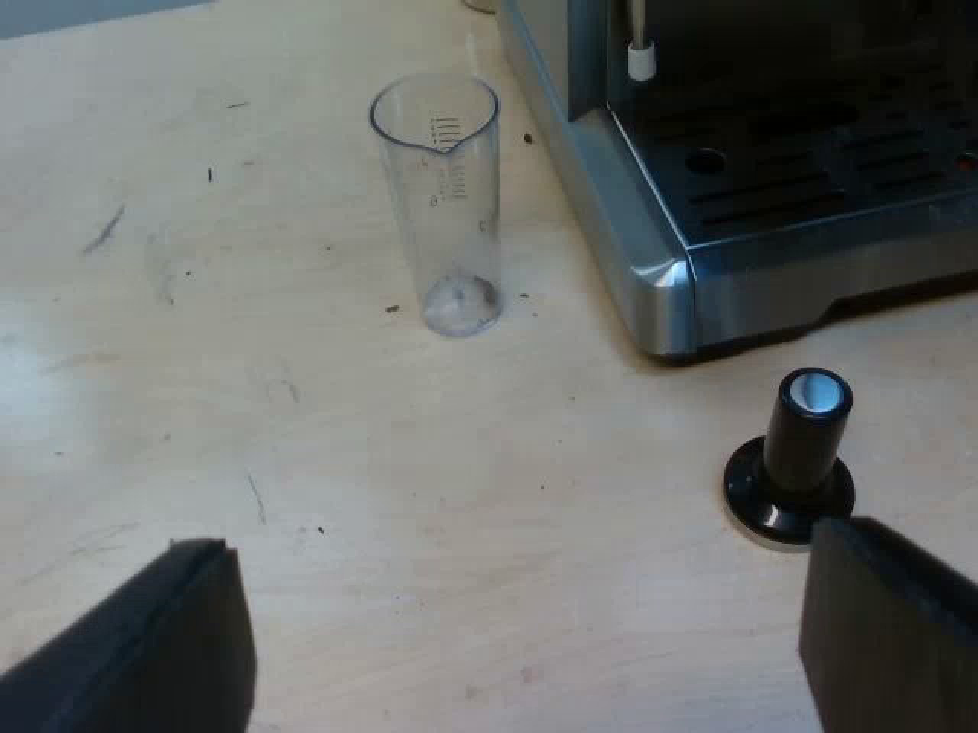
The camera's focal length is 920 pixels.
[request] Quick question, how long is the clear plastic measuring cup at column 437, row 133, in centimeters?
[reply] I'd say 11.6 cm.
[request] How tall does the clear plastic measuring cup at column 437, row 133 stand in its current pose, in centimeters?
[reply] I'd say 11.1 cm.
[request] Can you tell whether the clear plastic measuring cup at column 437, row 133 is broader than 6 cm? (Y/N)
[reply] N
